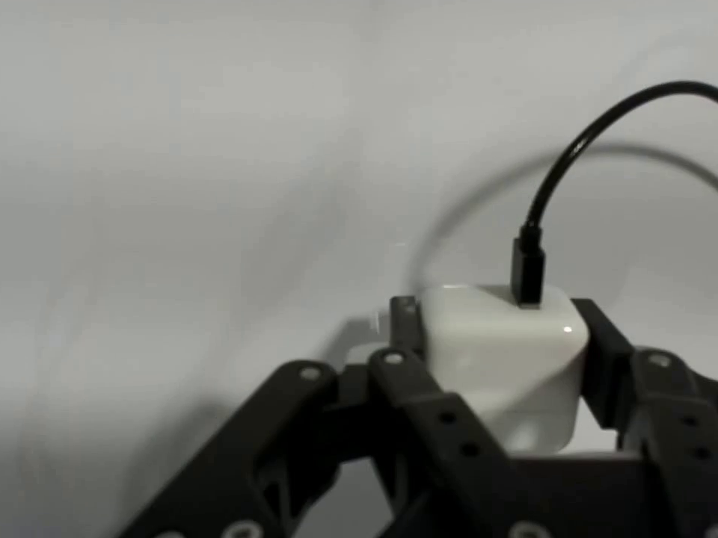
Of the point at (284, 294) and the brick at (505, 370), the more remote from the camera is the point at (284, 294).
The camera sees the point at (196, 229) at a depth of 7.0 in.
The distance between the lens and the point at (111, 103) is 6.6 in.
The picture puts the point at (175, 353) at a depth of 7.3 in.
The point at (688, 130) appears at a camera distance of 7.9 in.
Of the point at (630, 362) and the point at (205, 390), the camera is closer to the point at (630, 362).
